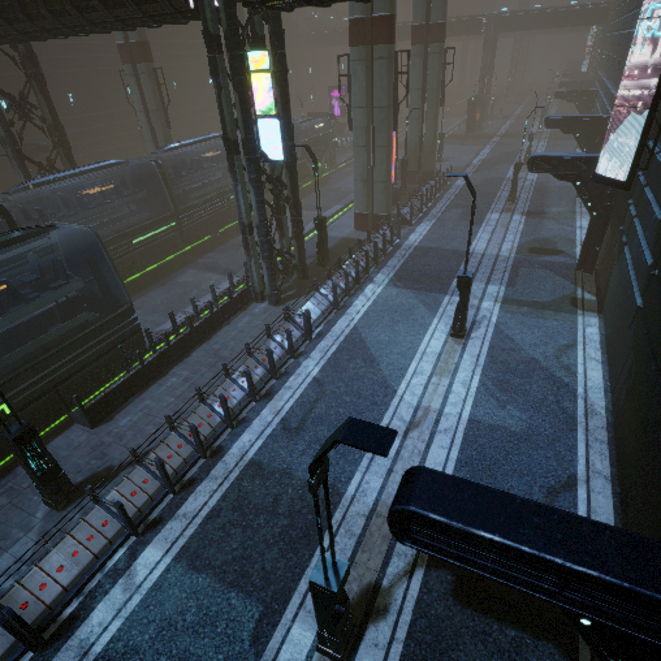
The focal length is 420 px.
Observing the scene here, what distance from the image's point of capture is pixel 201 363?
14.9 m

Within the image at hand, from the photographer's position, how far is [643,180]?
13462 millimetres

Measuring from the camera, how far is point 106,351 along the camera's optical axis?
13788 millimetres

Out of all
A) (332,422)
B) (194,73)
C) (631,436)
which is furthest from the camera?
(194,73)

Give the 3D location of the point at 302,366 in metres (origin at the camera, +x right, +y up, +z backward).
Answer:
(-0.97, -1.26, -14.43)

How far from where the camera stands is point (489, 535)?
12.8 feet

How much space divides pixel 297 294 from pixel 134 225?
11.4m

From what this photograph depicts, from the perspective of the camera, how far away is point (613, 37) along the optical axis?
117ft

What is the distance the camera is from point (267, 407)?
12773 mm

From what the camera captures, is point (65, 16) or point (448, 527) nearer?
point (448, 527)

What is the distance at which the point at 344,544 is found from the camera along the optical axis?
896 cm

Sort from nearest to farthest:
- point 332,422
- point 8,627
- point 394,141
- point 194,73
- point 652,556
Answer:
1. point 652,556
2. point 8,627
3. point 332,422
4. point 394,141
5. point 194,73

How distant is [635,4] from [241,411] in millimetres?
32949

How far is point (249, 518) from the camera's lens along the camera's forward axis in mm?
9634

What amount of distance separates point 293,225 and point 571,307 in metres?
11.9

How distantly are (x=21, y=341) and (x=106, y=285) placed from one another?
3.00 m

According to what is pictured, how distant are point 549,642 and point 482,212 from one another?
2433 cm

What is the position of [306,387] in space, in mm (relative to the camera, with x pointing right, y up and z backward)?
(-784, -1858, -13482)

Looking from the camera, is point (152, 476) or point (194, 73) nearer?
point (152, 476)

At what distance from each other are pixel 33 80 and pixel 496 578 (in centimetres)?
2722

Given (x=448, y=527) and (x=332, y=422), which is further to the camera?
(x=332, y=422)

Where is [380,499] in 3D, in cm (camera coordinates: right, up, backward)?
(120, -404, -983)

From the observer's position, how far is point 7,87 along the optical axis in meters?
31.0
